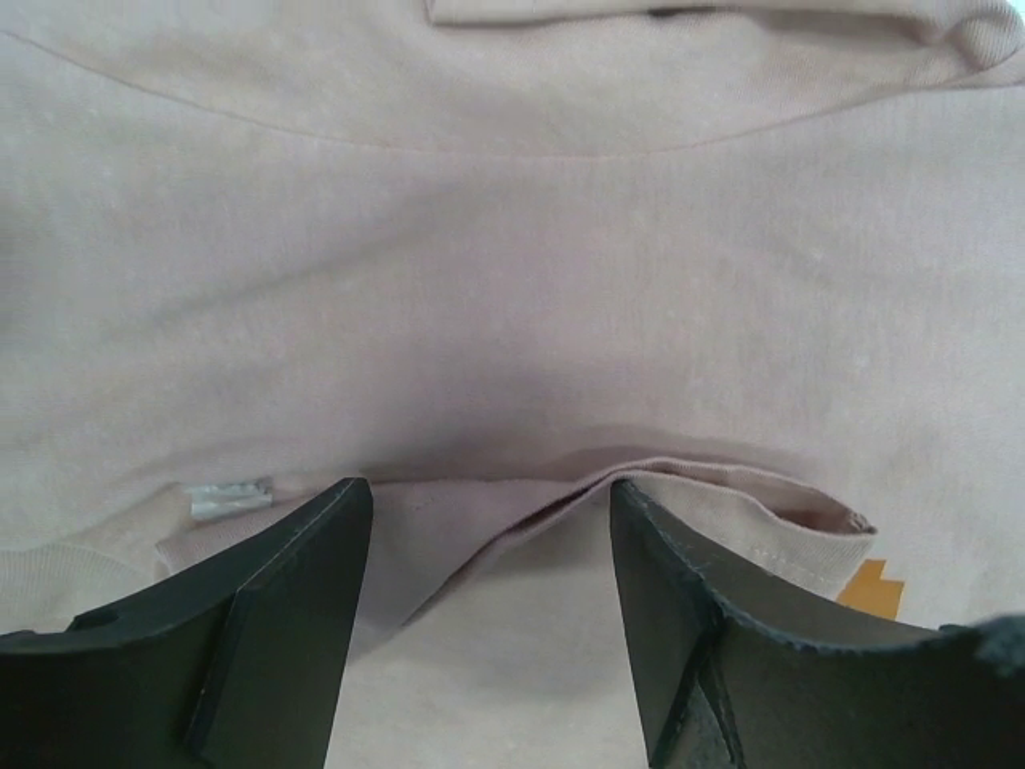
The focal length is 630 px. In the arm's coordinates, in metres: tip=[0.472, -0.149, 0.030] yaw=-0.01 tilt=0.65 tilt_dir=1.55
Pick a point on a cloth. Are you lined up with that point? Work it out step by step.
Cloth: at (340, 239)
Going straight down, the gripper lands at: (489, 482)
Error right in the image ≈ -0.035 m
Error up in the image ≈ 0.059 m
Image right, in the arm's axes = (cos(yaw), sin(yaw)) = (cos(-0.01), sin(-0.01)) = (1.000, -0.010)
Image up, in the arm's axes = (-sin(yaw), cos(yaw)) = (0.010, 1.000)
Move = error right × image right + error up × image up = -0.035 × (1.000, -0.010) + 0.059 × (0.010, 1.000) = (-0.034, 0.059) m
Goal = tip + move = (0.472, -0.149) + (-0.034, 0.059) = (0.438, -0.090) m
Length of the move = √((-0.034)² + 0.059²) = 0.068 m
Lined up (within 0.02 m)? 0.068 ≥ 0.02, so no
